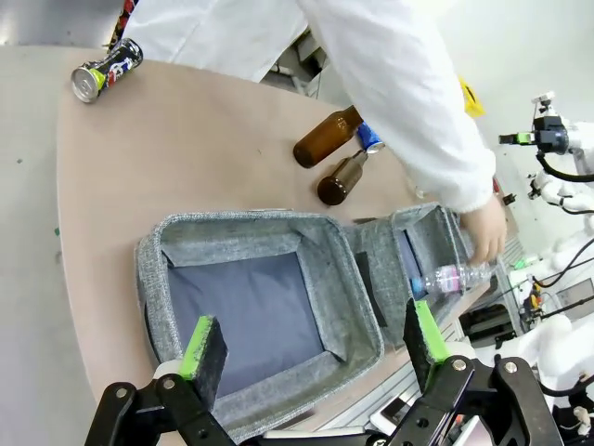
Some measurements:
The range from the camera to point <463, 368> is 9.0 cm.
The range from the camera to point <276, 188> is 54.4 cm.
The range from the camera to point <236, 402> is 35.0 cm.
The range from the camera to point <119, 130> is 39.3 cm.
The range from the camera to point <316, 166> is 63.9 cm.
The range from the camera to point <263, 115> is 59.6 cm.
